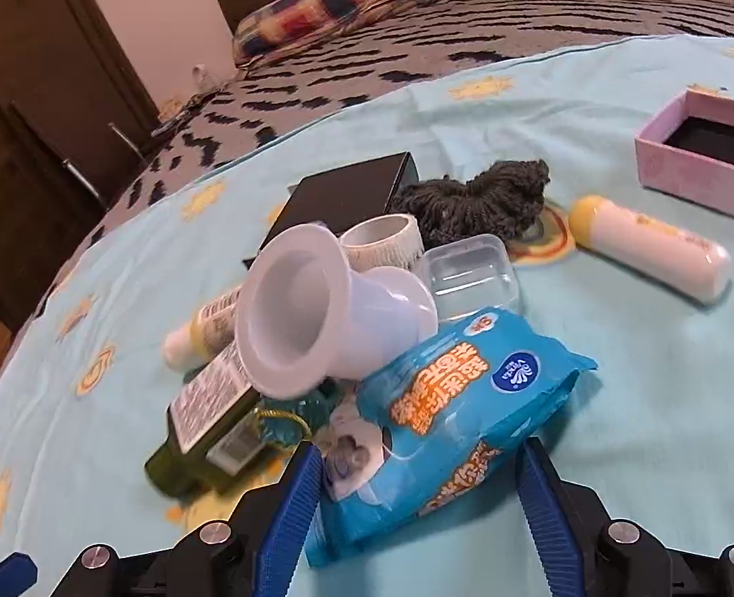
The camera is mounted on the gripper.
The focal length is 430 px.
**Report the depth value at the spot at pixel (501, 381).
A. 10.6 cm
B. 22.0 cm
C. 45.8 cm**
A

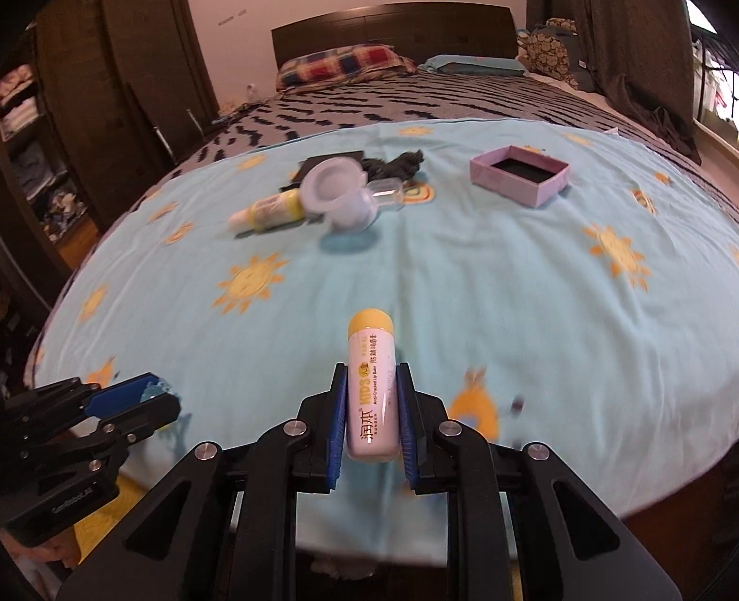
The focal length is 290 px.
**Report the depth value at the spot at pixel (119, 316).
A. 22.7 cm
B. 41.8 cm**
A

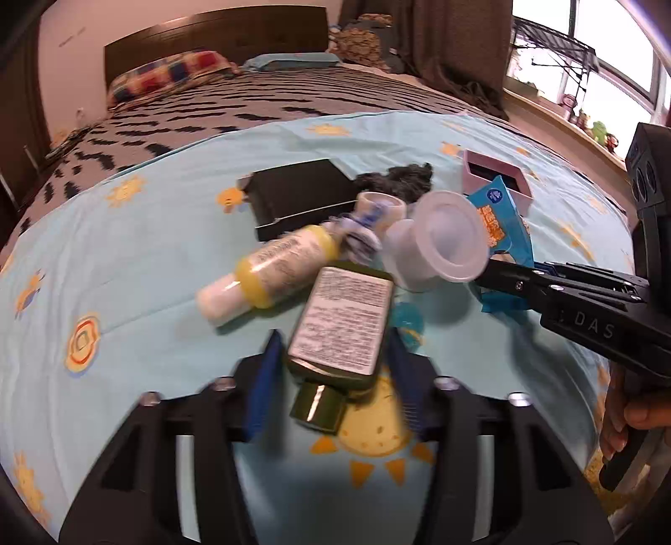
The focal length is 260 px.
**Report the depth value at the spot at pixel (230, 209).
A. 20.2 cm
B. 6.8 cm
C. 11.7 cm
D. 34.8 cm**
A

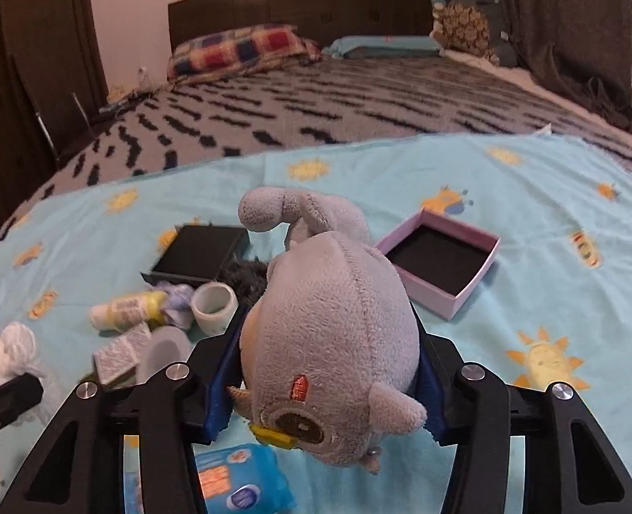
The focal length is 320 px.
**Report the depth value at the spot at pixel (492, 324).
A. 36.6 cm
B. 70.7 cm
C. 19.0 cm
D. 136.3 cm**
C

